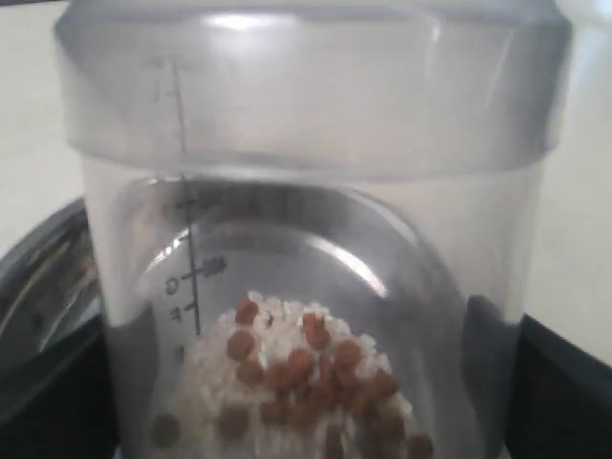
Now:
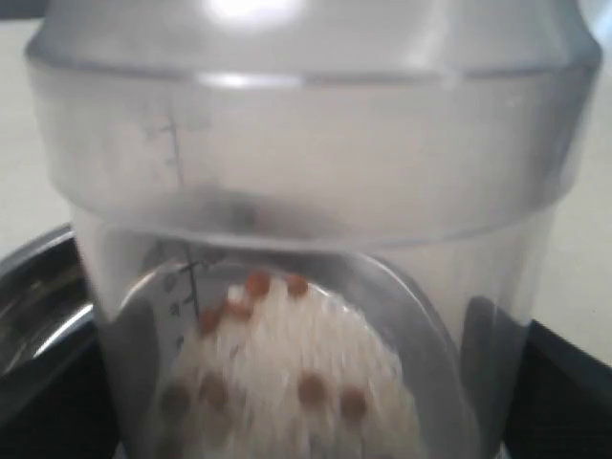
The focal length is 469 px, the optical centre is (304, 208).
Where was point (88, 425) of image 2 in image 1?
on the gripper
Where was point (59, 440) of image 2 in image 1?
on the gripper
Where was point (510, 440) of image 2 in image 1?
on the gripper
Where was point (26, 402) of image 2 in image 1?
on the gripper
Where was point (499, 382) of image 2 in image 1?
on the gripper
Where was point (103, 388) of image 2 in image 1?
on the gripper
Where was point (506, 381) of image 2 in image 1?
on the gripper
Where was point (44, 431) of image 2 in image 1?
on the gripper
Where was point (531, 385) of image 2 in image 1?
on the gripper
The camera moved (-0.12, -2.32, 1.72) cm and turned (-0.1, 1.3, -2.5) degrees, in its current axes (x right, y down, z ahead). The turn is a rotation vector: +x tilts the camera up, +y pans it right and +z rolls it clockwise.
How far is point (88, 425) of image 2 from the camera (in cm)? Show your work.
Same point in image 1: it moves with the camera, so can't triangulate
Depth by eye ≈ 8.5 cm
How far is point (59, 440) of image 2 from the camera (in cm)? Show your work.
Same point in image 1: it moves with the camera, so can't triangulate
Depth by eye ≈ 7.5 cm
